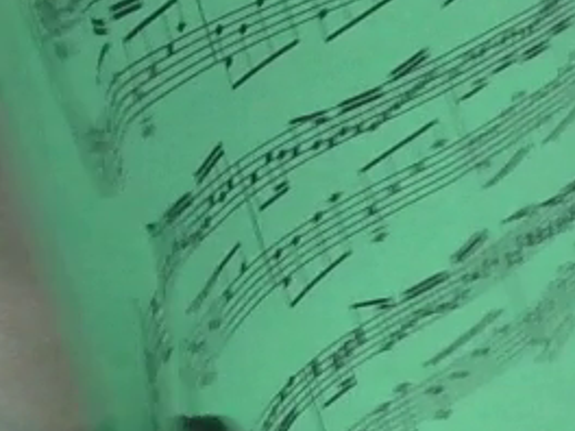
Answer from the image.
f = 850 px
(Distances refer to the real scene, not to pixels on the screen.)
(1) distance the spot at column 175, row 194 and the spot at column 112, row 125
Round it.
Solution: 2 centimeters.
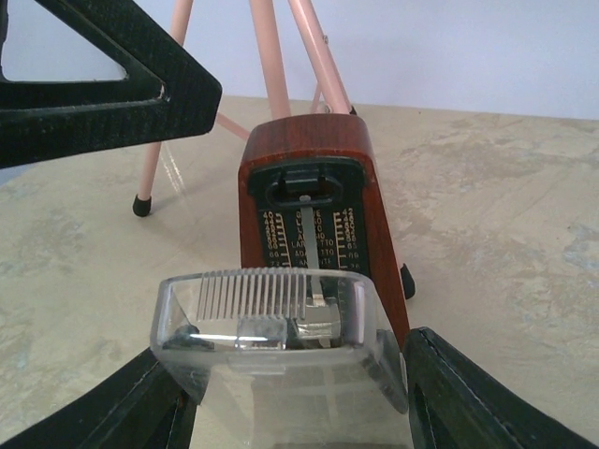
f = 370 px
(2) distance the spot at column 162, row 72 and the spot at column 279, row 163
(a) 4 centimeters
(b) 1 centimeter
(c) 2 centimeters
(d) 6 centimeters
Solution: a
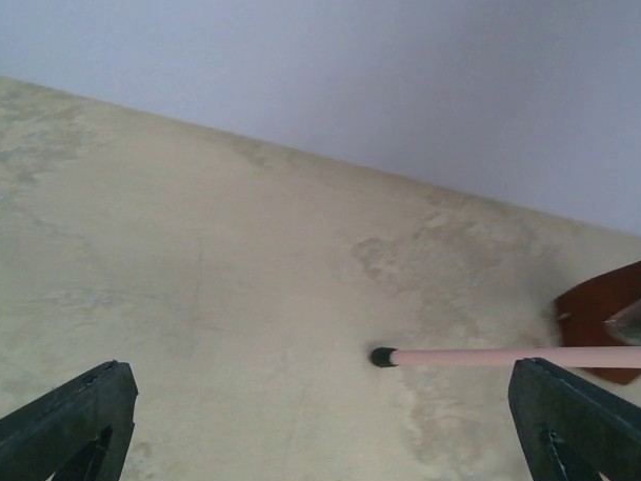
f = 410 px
(3) distance the spot at column 457, row 441 and the spot at column 212, row 208
(a) 35 centimeters
(b) 16 centimeters
(c) 8 centimeters
Solution: a
